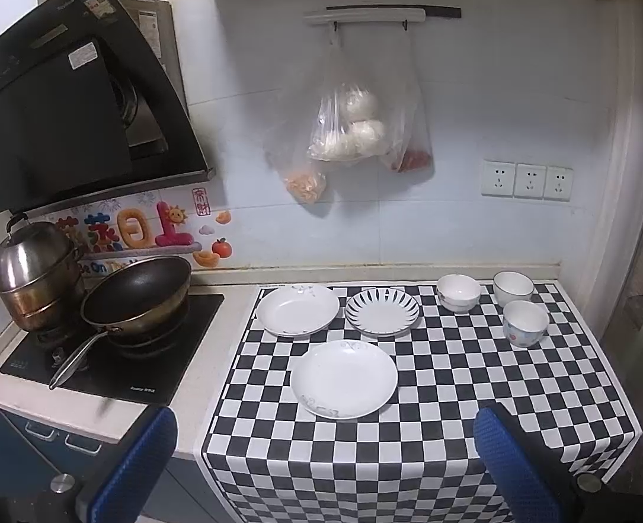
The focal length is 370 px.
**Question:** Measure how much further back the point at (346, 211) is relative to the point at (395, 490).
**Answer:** 13.5 inches

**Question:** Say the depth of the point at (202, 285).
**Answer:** 38.6 inches

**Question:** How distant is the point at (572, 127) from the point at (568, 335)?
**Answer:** 18.7 inches

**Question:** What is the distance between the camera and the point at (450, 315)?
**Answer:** 30.3 inches

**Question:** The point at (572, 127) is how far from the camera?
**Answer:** 25.5 inches

